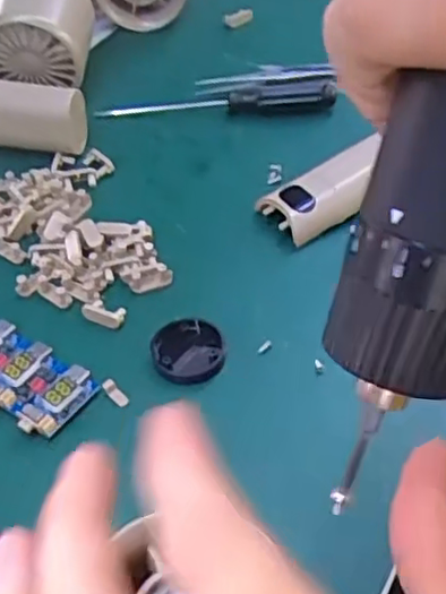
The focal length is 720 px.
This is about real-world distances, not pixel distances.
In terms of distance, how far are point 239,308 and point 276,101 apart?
152 millimetres

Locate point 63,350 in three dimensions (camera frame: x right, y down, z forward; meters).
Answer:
(-0.067, 0.023, 0.310)

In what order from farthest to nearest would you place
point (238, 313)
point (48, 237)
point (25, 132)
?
point (25, 132)
point (48, 237)
point (238, 313)

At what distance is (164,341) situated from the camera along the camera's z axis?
306 mm

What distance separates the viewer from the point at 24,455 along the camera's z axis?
27.8cm

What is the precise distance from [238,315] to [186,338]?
0.026m

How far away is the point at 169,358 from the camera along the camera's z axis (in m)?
0.301

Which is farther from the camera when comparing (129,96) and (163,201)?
(129,96)

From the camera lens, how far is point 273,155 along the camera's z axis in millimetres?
388

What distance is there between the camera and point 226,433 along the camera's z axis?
28.5cm

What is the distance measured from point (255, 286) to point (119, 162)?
114mm

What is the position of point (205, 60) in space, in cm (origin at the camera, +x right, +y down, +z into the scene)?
(-1.0, -14.7, 46.4)

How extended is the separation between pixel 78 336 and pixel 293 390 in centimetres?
9.6

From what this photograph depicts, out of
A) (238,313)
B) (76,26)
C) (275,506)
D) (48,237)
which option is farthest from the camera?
(76,26)

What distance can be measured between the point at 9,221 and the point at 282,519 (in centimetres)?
19.4

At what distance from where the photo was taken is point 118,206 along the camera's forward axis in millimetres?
368

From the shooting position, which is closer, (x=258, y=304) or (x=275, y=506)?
(x=275, y=506)

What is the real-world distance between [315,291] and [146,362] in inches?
3.21

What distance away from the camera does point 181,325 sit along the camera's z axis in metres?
0.310

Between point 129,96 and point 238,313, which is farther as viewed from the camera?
point 129,96

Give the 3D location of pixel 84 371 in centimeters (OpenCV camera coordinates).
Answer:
(-5.6, 3.1, 29.7)

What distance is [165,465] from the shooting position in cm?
14.6

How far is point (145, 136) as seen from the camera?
0.405m
